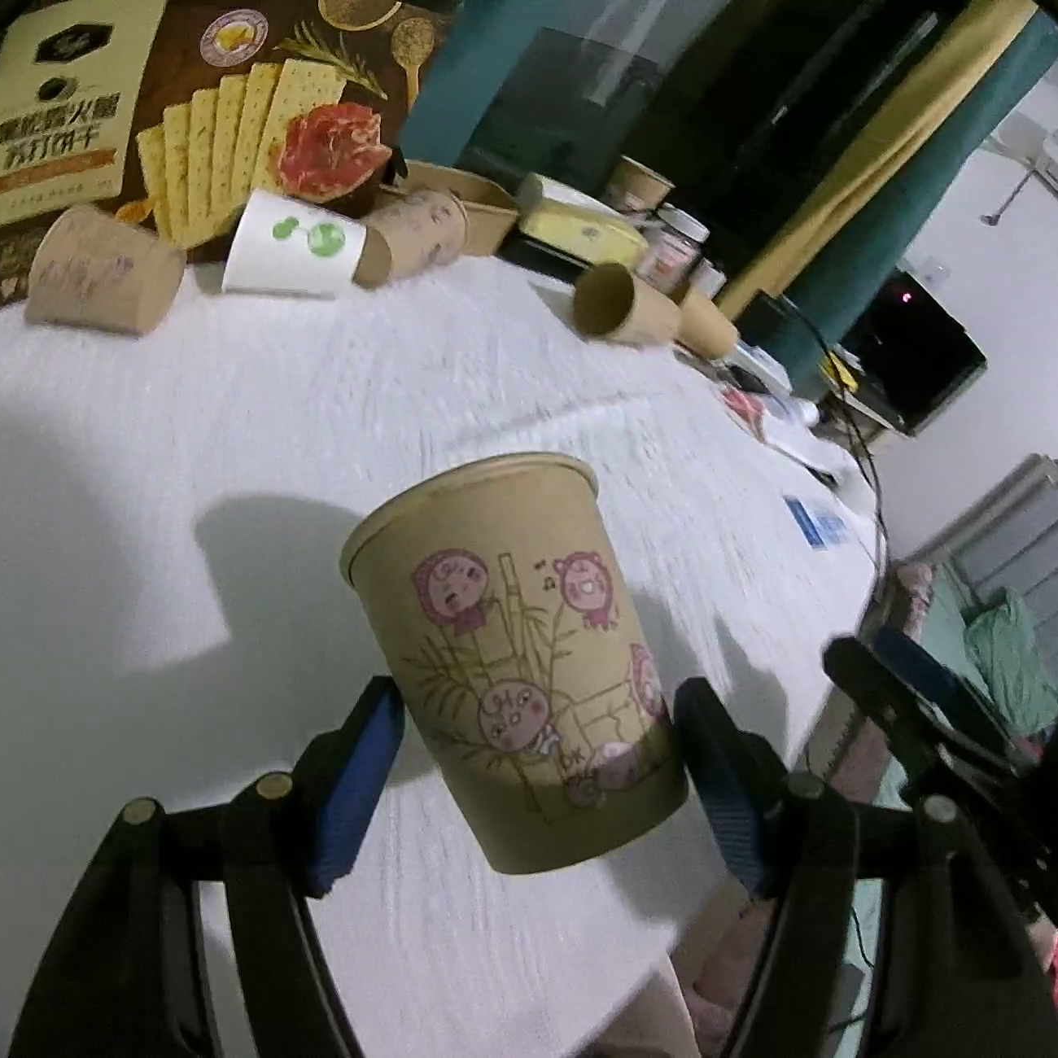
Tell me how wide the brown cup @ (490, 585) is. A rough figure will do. approximately 0.05 metres
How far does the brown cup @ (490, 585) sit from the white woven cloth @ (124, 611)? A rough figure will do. approximately 0.15 metres
